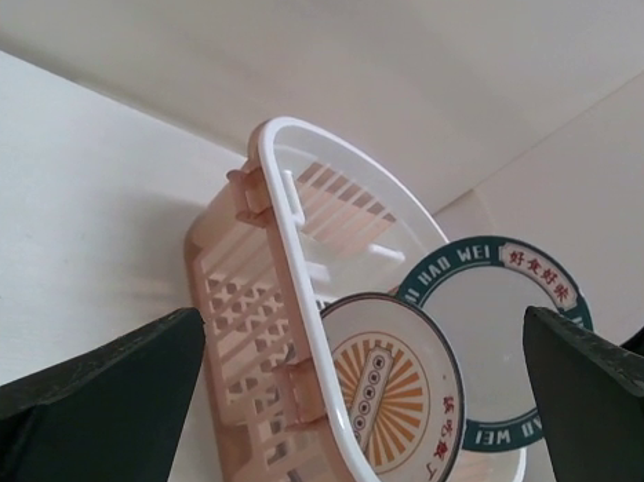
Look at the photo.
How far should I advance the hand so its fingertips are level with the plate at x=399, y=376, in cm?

Roughly 13.2 centimetres ahead of the tips.

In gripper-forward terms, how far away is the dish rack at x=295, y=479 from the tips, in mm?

40 millimetres in the pointing direction.

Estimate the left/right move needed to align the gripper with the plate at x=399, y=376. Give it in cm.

Something like 2.2 centimetres right.

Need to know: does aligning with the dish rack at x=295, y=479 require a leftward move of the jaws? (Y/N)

Y

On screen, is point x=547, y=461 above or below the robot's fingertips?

In the 2D image, point x=547, y=461 is below the robot's fingertips.

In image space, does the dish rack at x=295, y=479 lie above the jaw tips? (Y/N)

N.

